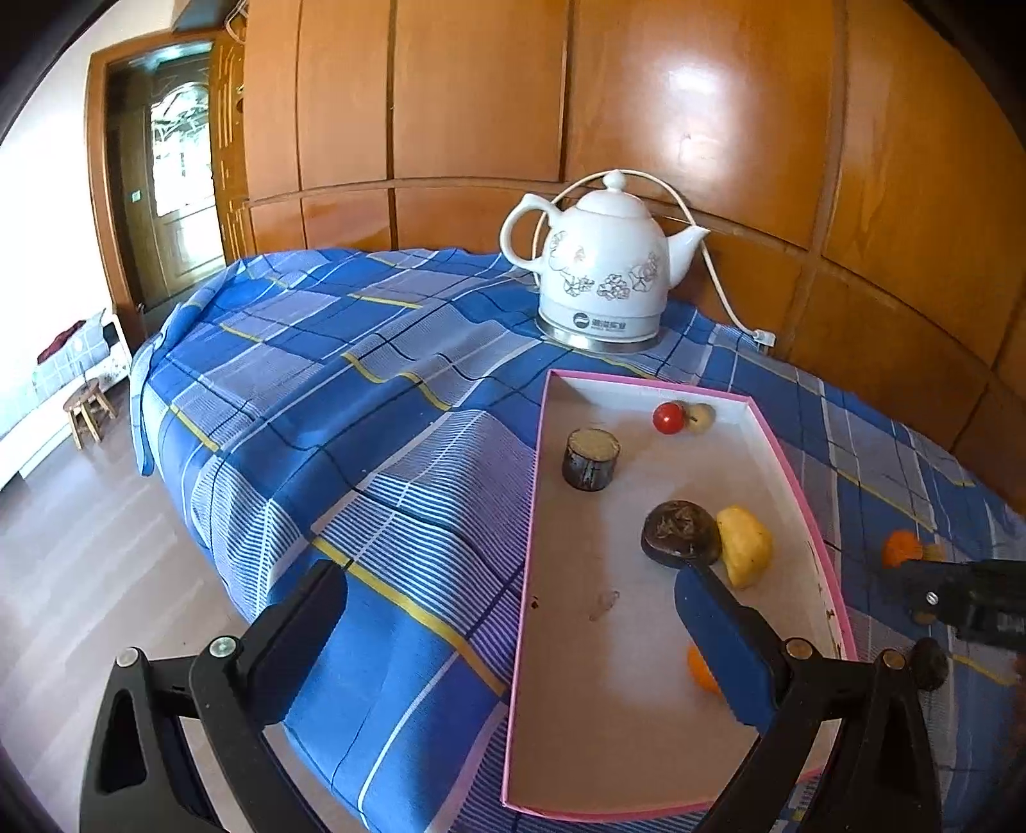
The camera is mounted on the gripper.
Operator: Rotate this image 180 degrees: would the yellow fruit at column 746, row 545 then appear lower than the white teapot kettle?
Robot: No
Operator: If you read the image row by row starting at the bottom edge, which of the white teapot kettle or the yellow fruit at column 746, row 545 comes up first?
Robot: The yellow fruit
Operator: With focus locked on the white teapot kettle, does the dark cylinder at column 590, row 459 sit behind the focus or in front of the focus?
Robot: In front of the focus
Operator: Leaving out the nearer of the white teapot kettle and the dark round fruit at column 680, row 532 to the camera, is the white teapot kettle the one left?
Robot: Yes
